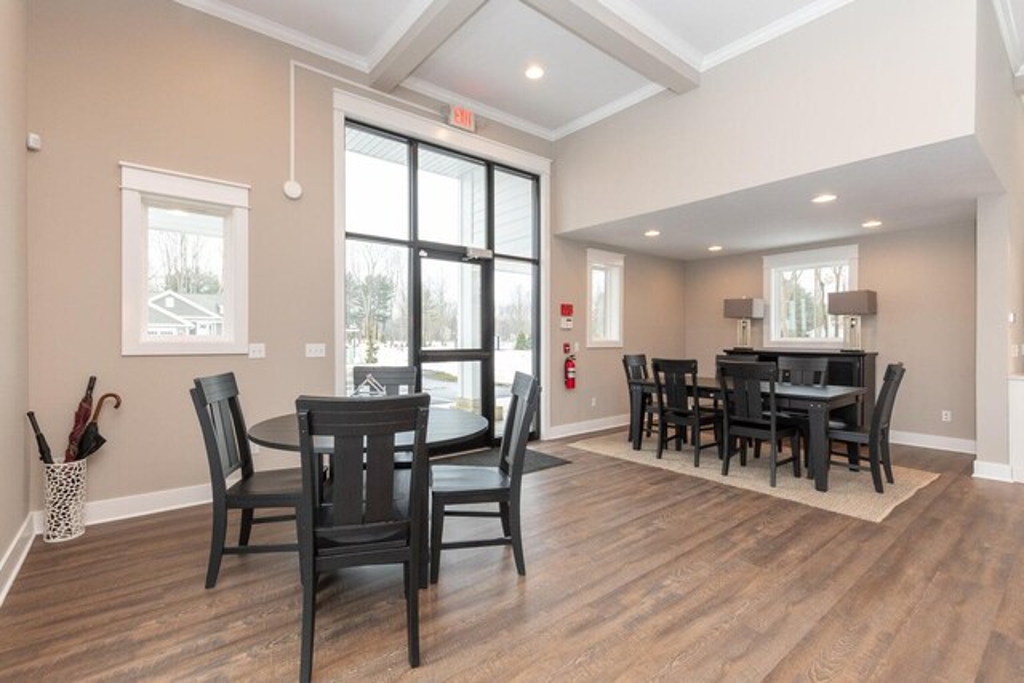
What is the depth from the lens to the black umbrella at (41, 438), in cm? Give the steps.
Edges: (32, 411), (48, 464)
Physical size across the line of sight ≈ 32.8 cm
Apparent size = √((48 - 32)² + (464 - 411)²) = 55 px
Focal length ≈ 490 px
Depth = focal length · physical size / apparent size = 490 · 32.8 / 55 = 292.2 cm
